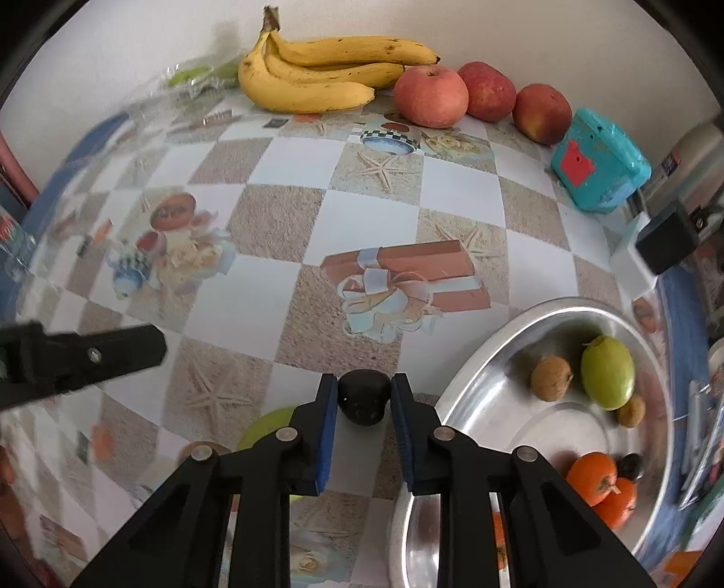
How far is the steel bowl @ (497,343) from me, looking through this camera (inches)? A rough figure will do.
The camera is 5 inches from the steel bowl @ (497,343).
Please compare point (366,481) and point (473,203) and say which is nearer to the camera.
Point (366,481), it seems.
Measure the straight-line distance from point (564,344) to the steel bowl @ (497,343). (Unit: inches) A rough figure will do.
Straight line: 3 inches.
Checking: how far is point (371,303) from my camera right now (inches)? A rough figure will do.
Approximately 6 inches.
